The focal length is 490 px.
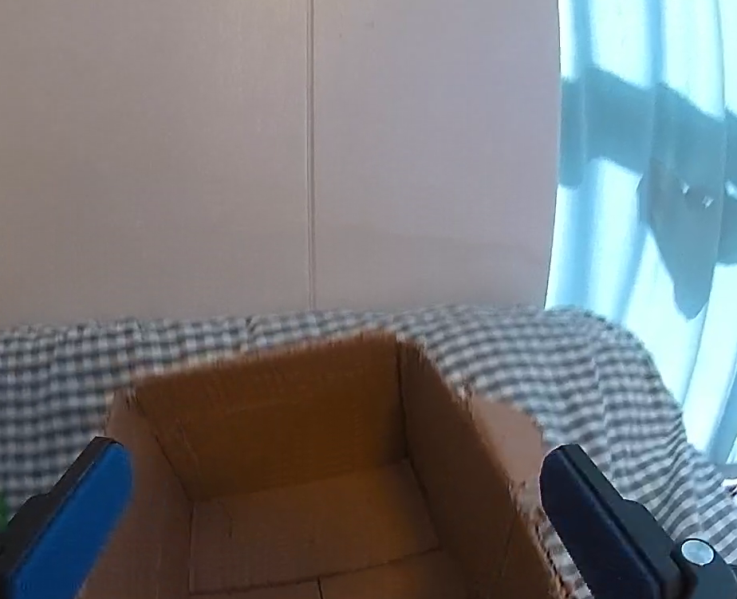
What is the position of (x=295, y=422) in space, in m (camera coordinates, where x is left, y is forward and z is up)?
(0.058, 0.386, -0.099)

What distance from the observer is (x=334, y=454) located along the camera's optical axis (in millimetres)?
411

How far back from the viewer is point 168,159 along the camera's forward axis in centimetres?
47.9

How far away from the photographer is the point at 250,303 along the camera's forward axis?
1.826ft

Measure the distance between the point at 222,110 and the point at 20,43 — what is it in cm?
25.6

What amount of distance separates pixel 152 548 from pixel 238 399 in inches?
5.26

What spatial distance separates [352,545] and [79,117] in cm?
49.8

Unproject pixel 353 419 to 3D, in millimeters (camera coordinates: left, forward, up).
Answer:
(12, 396, -98)

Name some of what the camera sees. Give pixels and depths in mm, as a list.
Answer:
- cardboard box (443, 429): 315 mm

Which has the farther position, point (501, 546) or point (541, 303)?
point (541, 303)

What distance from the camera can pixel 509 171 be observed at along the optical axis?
59.3cm

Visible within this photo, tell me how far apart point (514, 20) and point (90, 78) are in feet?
1.65

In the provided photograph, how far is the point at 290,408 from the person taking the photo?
378 mm

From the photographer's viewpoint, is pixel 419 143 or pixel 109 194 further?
pixel 419 143

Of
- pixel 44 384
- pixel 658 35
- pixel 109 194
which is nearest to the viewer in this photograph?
pixel 44 384

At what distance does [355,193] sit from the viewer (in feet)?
1.80

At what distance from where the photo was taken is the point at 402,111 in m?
0.53

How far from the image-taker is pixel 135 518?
287 mm
